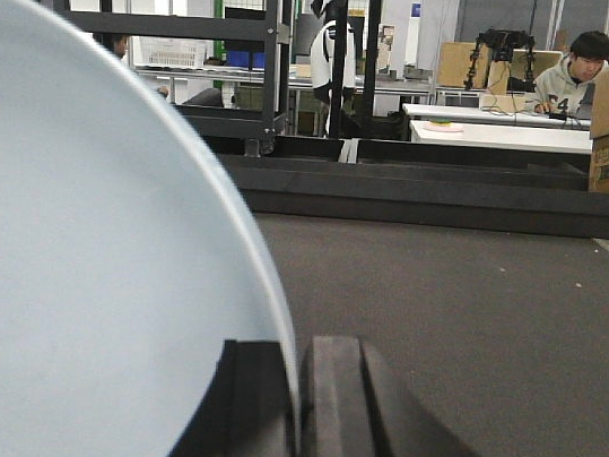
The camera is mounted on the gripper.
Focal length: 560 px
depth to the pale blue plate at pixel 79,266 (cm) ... 15
